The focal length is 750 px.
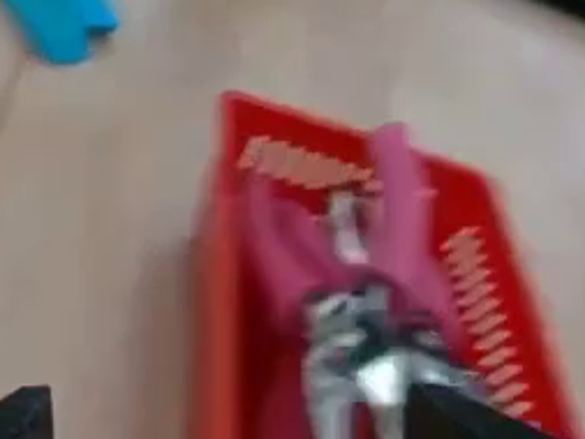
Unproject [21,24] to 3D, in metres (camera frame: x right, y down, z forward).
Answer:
(-0.122, -0.088, 0.329)

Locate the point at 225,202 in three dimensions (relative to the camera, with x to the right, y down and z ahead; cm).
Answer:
(-2.1, -0.5, 22.6)

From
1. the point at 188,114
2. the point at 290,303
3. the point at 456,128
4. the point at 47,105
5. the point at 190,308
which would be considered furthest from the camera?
the point at 456,128

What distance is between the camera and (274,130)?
0.894 feet

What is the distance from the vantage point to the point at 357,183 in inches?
11.22

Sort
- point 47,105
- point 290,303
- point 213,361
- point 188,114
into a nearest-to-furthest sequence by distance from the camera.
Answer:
point 213,361 → point 290,303 → point 47,105 → point 188,114

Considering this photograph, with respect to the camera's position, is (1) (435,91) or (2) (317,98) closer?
(2) (317,98)

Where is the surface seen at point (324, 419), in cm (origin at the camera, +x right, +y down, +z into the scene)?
(0.8, 5.0, 18.8)

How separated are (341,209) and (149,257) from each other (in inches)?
2.85

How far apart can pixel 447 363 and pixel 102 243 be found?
12.9 centimetres

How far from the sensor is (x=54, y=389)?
0.717 feet

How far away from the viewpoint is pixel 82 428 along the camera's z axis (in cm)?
21.5

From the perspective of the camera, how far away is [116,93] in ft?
1.088

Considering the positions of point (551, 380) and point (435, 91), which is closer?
point (551, 380)

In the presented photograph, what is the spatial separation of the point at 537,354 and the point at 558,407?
19 millimetres

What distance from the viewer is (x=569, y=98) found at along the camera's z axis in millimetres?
542

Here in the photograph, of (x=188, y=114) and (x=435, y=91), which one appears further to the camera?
(x=435, y=91)

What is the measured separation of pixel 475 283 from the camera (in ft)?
0.912

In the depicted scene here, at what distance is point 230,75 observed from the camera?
0.383 metres

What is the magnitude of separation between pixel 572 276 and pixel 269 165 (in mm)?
194

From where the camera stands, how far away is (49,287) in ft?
0.800

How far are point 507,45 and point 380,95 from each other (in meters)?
0.163
